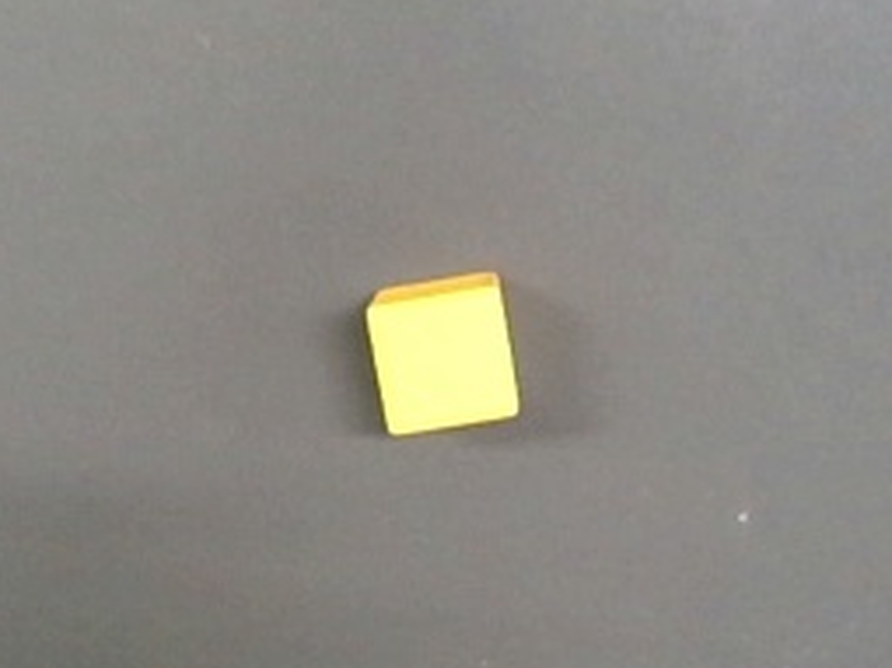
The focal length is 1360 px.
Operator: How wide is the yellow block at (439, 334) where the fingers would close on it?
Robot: 5.0 cm.
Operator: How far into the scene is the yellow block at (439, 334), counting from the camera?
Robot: 49.7 cm.
